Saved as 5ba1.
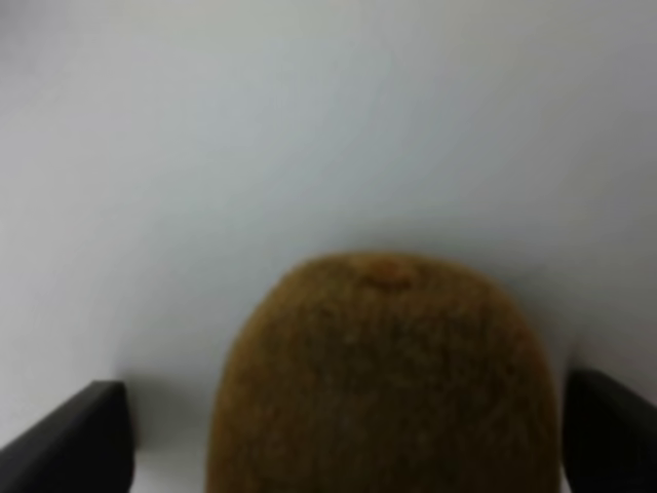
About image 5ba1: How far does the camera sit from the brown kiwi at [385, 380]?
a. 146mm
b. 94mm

b.

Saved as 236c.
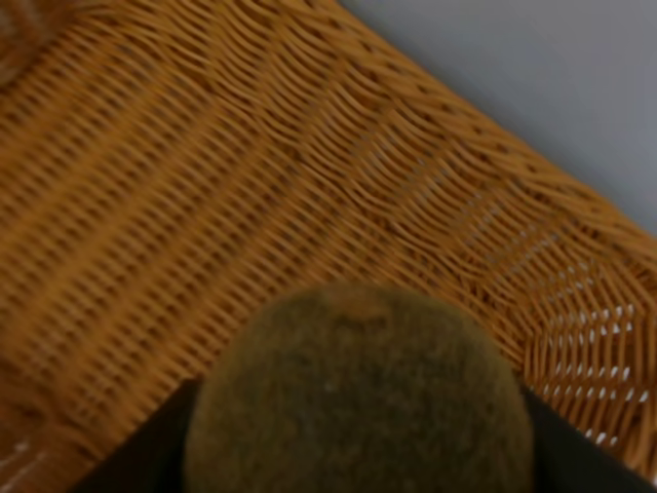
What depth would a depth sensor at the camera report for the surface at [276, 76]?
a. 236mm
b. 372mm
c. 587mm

a.

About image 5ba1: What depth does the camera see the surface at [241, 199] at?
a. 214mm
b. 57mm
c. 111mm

c.

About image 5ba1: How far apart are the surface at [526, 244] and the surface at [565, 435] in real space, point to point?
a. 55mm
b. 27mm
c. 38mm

c.

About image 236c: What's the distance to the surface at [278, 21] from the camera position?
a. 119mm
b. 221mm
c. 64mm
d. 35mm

b.

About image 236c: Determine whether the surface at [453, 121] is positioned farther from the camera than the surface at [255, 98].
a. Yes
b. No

b.

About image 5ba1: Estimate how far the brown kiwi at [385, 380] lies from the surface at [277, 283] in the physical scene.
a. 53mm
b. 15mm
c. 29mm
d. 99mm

c.

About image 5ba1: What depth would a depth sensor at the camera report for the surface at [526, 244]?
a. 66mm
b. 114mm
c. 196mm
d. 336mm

b.

